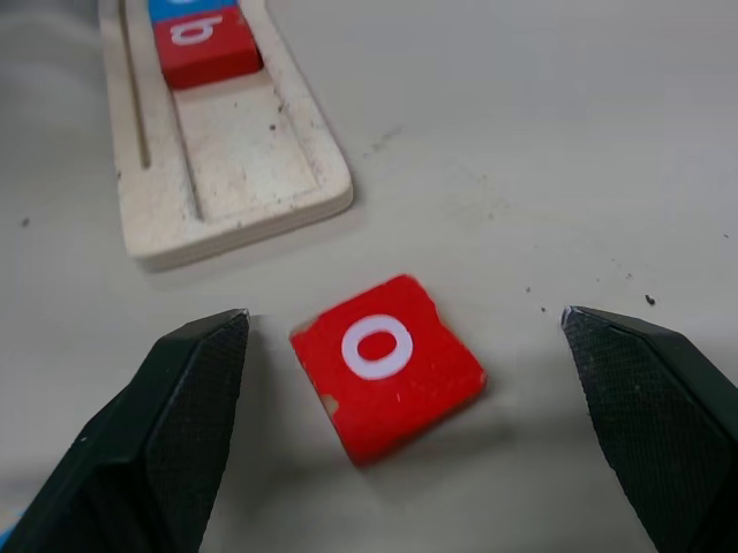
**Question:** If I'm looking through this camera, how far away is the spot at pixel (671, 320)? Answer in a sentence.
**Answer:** Seen from the camera, the spot at pixel (671, 320) lies at a depth of 0.098 metres.

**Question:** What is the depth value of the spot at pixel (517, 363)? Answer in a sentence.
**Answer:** From the lens, the spot at pixel (517, 363) is about 0.095 metres away.

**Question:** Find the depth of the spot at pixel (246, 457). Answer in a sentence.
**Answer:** Along the camera's viewing axis, the spot at pixel (246, 457) is 0.088 metres out.

